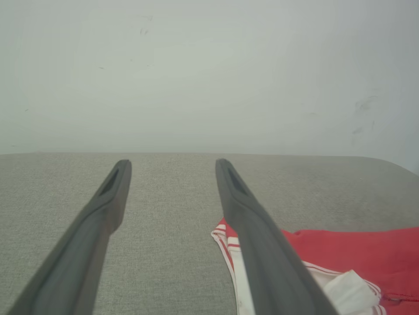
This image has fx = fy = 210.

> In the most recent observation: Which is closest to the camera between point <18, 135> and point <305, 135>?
Point <18, 135>.
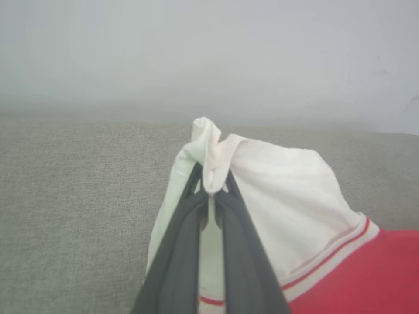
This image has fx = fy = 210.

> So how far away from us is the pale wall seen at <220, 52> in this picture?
37 cm.
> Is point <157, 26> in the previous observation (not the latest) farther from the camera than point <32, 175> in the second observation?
Yes.
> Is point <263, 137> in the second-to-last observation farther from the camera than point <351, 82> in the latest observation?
Yes.
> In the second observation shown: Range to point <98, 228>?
19 cm.
